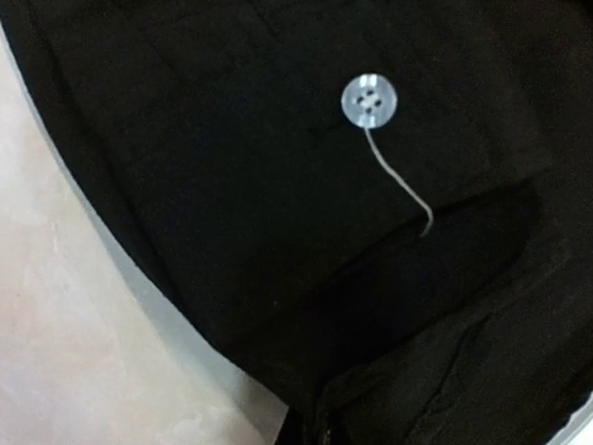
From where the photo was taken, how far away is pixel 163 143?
0.090 metres

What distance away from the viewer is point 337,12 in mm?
90

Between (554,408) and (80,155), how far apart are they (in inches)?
5.67

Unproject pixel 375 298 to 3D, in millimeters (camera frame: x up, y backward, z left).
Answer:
(-18, -95, -18)

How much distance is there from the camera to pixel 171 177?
0.090 m

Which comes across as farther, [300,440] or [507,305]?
[507,305]

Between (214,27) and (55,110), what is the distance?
0.151 ft

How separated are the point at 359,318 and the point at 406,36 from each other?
6.7 centimetres

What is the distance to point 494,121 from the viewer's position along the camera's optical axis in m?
0.088

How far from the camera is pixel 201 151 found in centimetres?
9.1

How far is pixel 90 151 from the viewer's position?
9.3 centimetres

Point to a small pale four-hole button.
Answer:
(368, 101)

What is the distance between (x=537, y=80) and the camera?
0.102m

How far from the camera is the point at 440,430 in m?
0.096

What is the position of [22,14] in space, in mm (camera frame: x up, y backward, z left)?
(59, -93, 80)

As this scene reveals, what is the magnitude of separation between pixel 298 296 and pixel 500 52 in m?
0.077
